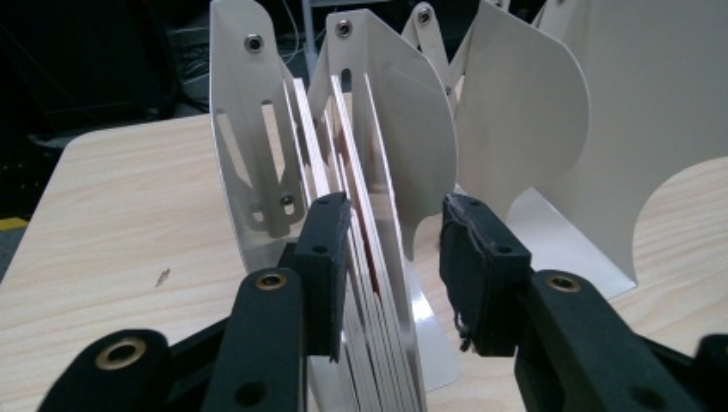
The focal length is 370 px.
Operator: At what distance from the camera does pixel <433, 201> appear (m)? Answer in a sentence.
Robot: The camera is separated from pixel <433, 201> by 0.186 metres.
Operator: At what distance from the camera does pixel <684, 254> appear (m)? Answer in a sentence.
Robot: The camera is separated from pixel <684, 254> by 0.278 metres.
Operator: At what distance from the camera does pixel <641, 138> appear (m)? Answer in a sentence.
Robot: The camera is separated from pixel <641, 138> by 0.230 metres.
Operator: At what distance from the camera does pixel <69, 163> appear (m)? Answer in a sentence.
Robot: The camera is separated from pixel <69, 163> by 0.350 metres.
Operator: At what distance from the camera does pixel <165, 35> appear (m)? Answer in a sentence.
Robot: The camera is separated from pixel <165, 35> by 1.164 metres.
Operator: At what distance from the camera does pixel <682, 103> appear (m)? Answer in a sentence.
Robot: The camera is separated from pixel <682, 103> by 0.205 metres.
